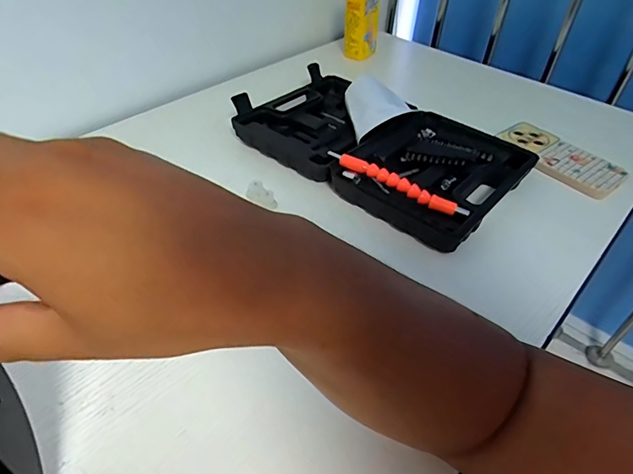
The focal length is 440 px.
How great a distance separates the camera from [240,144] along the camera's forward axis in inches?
23.62

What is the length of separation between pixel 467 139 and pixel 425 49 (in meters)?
0.450

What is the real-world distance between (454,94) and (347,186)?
60.2cm

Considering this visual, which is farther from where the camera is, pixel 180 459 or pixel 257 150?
pixel 257 150

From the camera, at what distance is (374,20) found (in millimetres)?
810

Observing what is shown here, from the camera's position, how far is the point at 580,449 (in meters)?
0.222

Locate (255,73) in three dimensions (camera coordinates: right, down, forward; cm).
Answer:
(-11.3, -30.4, 82.2)

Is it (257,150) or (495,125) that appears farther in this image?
(495,125)

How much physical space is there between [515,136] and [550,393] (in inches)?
18.19

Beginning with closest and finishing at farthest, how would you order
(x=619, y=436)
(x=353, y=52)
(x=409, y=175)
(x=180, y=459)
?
(x=619, y=436) → (x=180, y=459) → (x=409, y=175) → (x=353, y=52)

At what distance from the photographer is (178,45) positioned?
139.8 centimetres

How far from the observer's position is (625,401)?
0.242 metres

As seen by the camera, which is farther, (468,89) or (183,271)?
(468,89)

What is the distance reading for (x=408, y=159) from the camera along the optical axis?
21.87 inches

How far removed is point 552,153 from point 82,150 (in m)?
0.625

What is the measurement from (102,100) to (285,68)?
93.0 centimetres

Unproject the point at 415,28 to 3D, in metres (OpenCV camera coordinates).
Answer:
(0.242, -0.510, 1.081)

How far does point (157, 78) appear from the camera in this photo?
1491 millimetres

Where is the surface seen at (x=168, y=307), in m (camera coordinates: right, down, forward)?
(-0.043, 0.020, 0.127)

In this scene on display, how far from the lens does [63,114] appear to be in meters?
1.432

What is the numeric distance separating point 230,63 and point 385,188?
3.565 ft

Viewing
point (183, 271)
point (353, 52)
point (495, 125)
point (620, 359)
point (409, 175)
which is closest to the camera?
point (183, 271)

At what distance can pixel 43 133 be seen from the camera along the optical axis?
142.8 cm
